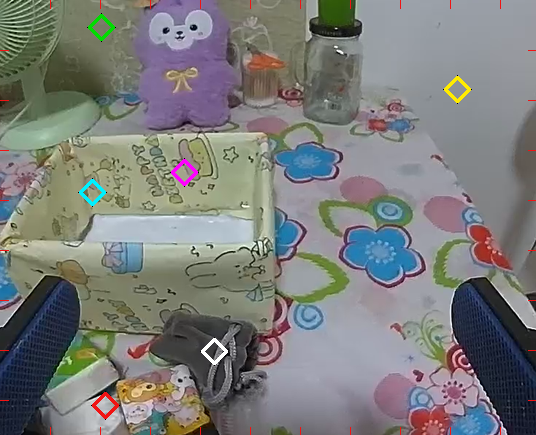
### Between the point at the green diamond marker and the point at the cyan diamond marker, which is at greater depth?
The point at the green diamond marker.

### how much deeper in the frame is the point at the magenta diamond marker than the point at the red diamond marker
15.0 cm.

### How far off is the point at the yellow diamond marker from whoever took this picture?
73.8 cm.

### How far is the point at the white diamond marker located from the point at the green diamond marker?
59.6 cm.

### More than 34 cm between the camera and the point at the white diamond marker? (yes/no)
No.

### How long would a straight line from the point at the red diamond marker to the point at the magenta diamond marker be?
22.6 cm.

